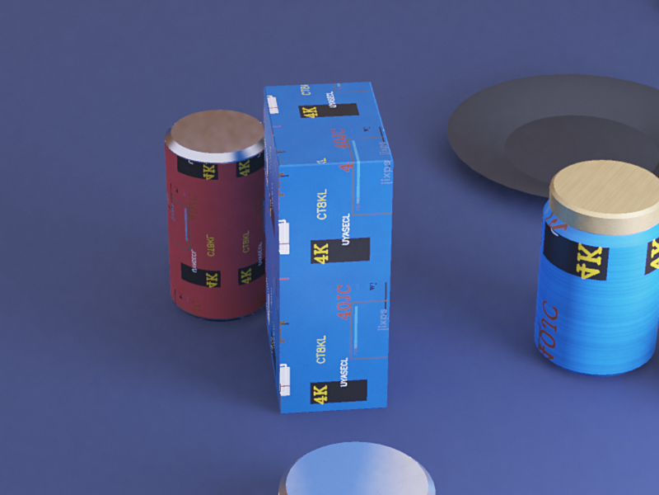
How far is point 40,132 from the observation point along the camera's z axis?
150.6 centimetres

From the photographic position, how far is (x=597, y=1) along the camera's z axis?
5.635 ft

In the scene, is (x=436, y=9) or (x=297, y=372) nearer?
(x=297, y=372)

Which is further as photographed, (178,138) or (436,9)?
(436,9)

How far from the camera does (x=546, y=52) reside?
1631 mm

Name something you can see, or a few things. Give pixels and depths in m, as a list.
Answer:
- plate (555,128): 1.509 m
- box (327,246): 1.144 m

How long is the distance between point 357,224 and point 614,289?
16.9 cm

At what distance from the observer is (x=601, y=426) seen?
1194 millimetres

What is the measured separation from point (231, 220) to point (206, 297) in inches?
2.31

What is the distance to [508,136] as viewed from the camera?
4.913ft

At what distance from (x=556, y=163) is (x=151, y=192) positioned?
29.4 cm

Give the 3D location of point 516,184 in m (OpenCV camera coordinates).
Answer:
(0.132, -0.044, 1.412)

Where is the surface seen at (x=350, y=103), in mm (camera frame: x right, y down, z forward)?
(12, -84, 1179)

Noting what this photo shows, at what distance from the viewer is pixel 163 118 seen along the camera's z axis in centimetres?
152.7

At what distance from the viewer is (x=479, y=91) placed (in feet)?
5.02

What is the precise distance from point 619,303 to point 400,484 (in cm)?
20.1

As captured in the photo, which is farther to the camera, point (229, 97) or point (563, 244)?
point (229, 97)

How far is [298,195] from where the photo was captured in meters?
1.12
